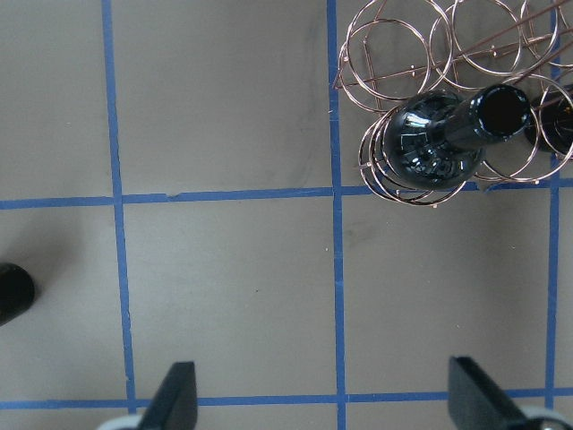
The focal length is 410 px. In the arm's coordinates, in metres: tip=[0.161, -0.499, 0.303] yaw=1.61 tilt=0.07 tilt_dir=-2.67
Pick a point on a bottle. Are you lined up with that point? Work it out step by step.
Bottle: at (439, 136)
Where the gripper would land: (307, 258)
Gap right in the picture ≈ 0.081 m
Gap up in the picture ≈ 0.104 m
Picture right, in the arm's axes = (cos(yaw), sin(yaw)) = (cos(1.61), sin(1.61)) = (-0.039, 0.999)
Picture up, in the arm's axes = (-sin(yaw), cos(yaw)) = (-0.999, -0.039)
Move = gap right × picture right + gap up × picture up = 0.081 × (-0.039, 0.999) + 0.104 × (-0.999, -0.039) = (-0.107, 0.077) m
Target = tip + move = (0.161, -0.499) + (-0.107, 0.077) = (0.054, -0.422) m
Distance to move = √((-0.107)² + 0.077²) = 0.132 m
Lined up (within 0.02 m)? 0.132 ≥ 0.02, so no
